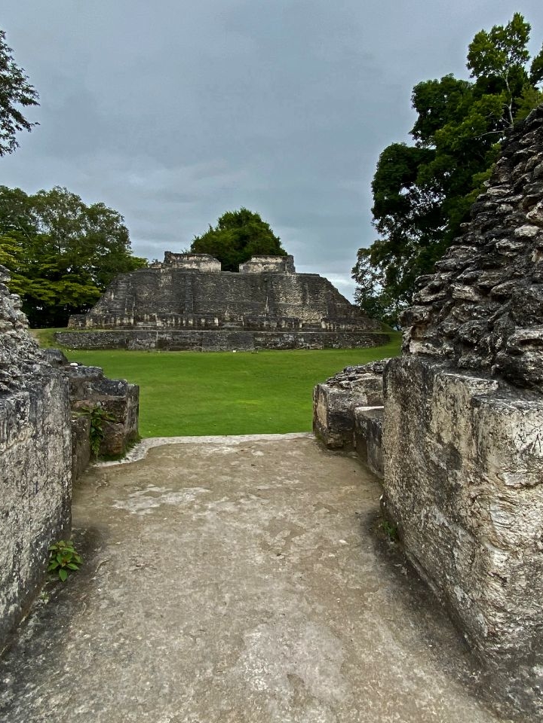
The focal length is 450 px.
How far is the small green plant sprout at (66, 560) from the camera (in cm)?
275.2
